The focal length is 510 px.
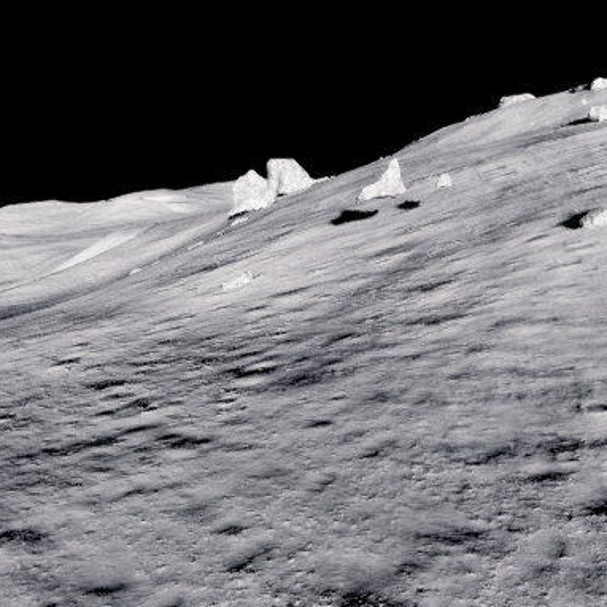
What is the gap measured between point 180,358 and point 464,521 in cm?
1427

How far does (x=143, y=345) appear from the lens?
23.6 m

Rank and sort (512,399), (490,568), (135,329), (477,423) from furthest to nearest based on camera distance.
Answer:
(135,329) > (512,399) > (477,423) > (490,568)

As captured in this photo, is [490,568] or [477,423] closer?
[490,568]

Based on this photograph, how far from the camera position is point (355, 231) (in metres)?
35.7

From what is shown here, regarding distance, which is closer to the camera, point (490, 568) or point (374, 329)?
point (490, 568)

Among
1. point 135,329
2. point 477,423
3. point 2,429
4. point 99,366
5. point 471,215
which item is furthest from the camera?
point 471,215

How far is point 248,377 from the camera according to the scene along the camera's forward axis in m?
16.9

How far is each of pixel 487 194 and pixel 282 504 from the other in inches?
1142

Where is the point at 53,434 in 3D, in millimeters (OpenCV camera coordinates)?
(-8067, 4221, 14967)

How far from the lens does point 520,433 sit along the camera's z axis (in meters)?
11.0

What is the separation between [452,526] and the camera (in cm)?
847

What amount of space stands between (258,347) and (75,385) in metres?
7.82

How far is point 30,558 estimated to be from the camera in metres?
8.83

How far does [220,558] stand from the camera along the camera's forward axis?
326 inches

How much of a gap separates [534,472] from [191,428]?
8479 millimetres

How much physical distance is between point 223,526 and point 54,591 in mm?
3234

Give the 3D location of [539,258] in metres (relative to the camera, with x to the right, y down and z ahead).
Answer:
(8.80, -1.50, 21.60)

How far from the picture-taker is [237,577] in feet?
25.5

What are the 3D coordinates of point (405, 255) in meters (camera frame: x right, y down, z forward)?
(4.89, -2.19, 27.17)

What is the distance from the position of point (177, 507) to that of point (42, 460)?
5826 mm

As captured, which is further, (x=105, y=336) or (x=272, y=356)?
(x=105, y=336)

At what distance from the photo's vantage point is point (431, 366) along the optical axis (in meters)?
15.1
